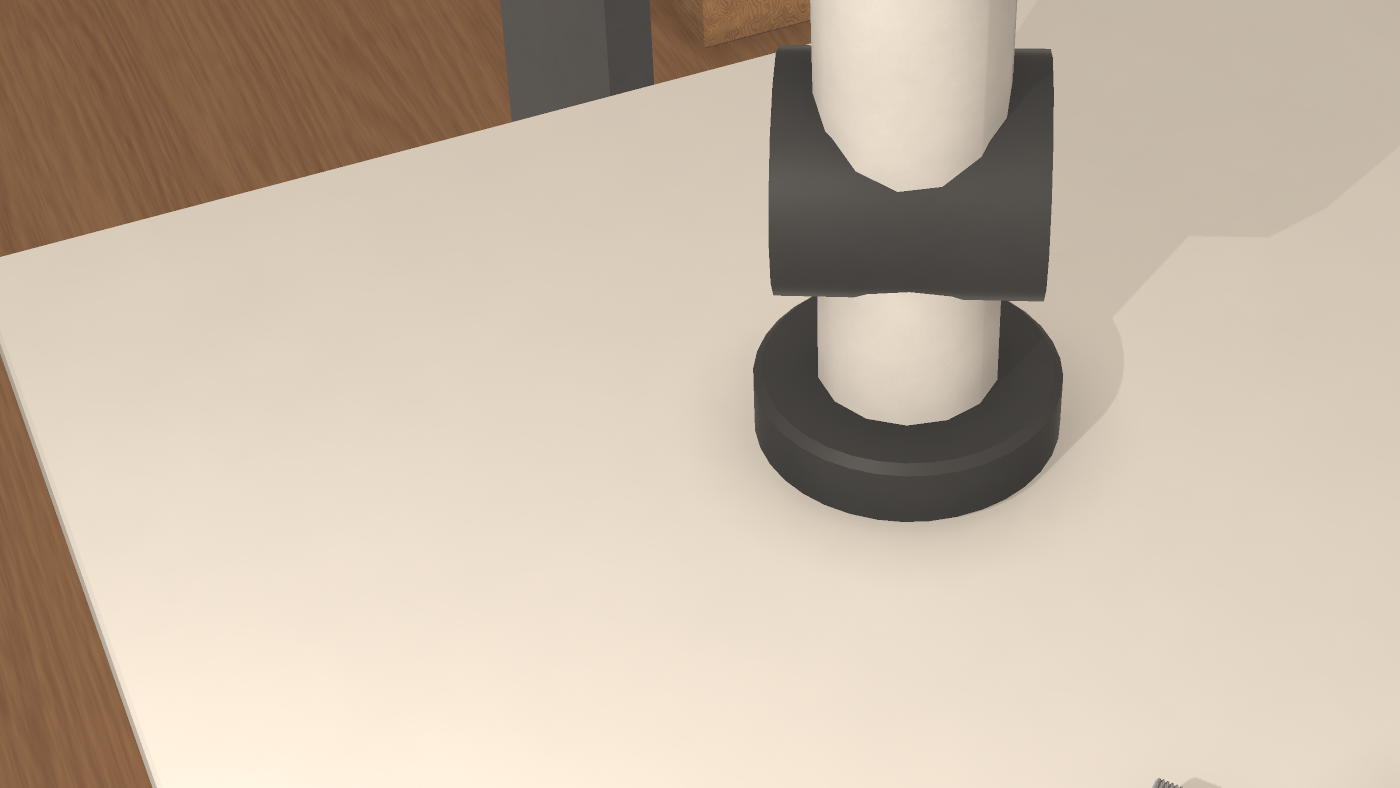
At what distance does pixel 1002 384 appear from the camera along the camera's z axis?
1.237m

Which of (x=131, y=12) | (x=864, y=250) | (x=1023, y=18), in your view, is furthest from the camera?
(x=131, y=12)

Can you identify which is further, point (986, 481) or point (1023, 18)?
point (1023, 18)

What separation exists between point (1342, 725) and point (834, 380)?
0.871 feet

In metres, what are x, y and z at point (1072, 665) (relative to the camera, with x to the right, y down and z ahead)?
(0.155, 0.113, 1.154)

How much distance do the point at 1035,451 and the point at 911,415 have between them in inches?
2.31

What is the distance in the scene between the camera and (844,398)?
1.226m

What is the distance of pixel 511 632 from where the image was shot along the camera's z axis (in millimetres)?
1179

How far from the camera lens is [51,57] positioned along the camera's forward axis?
297.5cm

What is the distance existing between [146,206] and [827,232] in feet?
5.709

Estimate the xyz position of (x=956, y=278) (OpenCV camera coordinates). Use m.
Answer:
(0.107, -0.048, 1.152)

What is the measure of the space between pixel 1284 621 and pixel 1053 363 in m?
0.161

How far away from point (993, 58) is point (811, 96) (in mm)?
87

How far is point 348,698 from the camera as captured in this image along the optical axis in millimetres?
1154

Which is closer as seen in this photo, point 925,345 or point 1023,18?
point 925,345

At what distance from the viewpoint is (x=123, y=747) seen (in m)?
2.216

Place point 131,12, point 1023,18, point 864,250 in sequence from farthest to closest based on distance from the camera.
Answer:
point 131,12 → point 1023,18 → point 864,250

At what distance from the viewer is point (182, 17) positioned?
9.929ft

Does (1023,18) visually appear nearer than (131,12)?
Yes

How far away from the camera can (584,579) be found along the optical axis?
120.2cm

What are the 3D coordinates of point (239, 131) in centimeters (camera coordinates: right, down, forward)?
(-47.5, -27.1, 285.9)

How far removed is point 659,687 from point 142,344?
344 millimetres

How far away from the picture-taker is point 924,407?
1213mm
